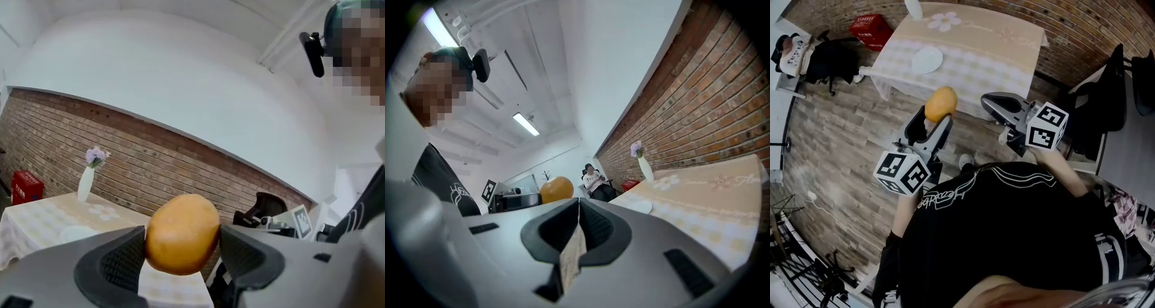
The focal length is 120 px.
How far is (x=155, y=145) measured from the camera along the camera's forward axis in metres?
0.96

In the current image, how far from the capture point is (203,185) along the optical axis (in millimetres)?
1002

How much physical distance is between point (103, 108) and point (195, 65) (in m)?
0.94

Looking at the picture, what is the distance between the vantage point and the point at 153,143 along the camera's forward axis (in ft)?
3.13

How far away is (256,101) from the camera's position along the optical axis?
1.13 meters

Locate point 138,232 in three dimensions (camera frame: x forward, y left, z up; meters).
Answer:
(0.084, 0.048, -0.070)

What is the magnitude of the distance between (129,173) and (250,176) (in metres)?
1.13

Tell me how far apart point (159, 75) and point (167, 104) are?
311 mm

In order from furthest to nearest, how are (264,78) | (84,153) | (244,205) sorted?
1. (264,78)
2. (244,205)
3. (84,153)

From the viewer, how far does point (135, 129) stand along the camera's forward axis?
93.8 centimetres

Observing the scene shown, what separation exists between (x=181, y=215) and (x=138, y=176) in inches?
35.60

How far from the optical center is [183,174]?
3.199 ft

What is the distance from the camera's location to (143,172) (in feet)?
2.95

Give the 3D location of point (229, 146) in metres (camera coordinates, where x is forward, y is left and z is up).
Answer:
(0.971, -0.305, 0.065)

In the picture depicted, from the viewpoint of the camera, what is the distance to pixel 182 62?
3.240 feet

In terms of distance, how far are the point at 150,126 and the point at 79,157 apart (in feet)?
2.33

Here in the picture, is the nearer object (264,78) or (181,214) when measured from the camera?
(181,214)

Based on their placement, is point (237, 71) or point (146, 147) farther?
point (237, 71)

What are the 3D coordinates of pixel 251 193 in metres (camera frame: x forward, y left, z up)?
(1.113, -0.619, -0.394)

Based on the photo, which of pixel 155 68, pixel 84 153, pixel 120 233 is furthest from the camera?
pixel 155 68

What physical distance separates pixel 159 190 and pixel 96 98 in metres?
0.95

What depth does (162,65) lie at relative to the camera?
937mm
